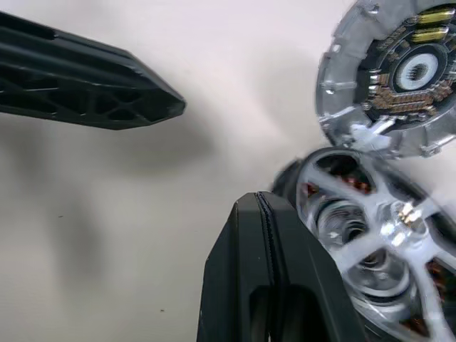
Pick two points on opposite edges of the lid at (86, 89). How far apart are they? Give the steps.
True size ≈ 3.2 cm
Edges: (80, 124), (95, 42)
Size in pixels = sqrt((95 - 80)^2 + (124 - 42)^2) = 83 px
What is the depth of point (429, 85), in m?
0.13
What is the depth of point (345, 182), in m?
0.12
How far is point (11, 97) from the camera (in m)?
0.09
